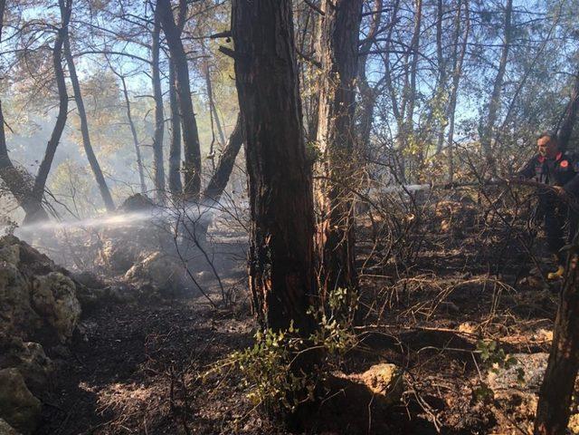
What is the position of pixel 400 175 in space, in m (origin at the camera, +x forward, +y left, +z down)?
(4.99, -1.54, -0.58)

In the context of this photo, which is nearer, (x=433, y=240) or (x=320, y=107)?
(x=320, y=107)

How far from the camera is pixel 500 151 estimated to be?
5.82 metres

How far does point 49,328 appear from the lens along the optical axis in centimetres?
414

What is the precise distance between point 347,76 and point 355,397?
136 inches

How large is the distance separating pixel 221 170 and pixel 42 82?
28.9 feet

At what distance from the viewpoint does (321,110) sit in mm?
4320

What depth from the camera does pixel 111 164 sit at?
51438 mm

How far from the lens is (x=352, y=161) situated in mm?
3541

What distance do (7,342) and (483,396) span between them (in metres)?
3.92

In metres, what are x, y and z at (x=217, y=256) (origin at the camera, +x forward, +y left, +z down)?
(7.95, 1.59, 0.85)

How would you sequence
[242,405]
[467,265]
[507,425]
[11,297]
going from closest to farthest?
[507,425]
[242,405]
[11,297]
[467,265]

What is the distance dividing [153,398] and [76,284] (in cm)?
281

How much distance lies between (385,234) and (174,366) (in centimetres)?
311

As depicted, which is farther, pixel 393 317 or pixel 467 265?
pixel 467 265

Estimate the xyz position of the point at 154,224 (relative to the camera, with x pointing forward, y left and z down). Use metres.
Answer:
(8.34, 3.13, 0.16)

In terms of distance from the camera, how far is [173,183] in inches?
354

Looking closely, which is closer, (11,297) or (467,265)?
(11,297)

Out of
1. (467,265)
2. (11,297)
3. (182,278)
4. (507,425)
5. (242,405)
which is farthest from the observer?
(182,278)

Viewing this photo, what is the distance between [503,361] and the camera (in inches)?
76.4

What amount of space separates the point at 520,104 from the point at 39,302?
14.0 metres

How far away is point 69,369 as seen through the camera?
12.5 feet

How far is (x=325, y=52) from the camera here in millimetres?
4418
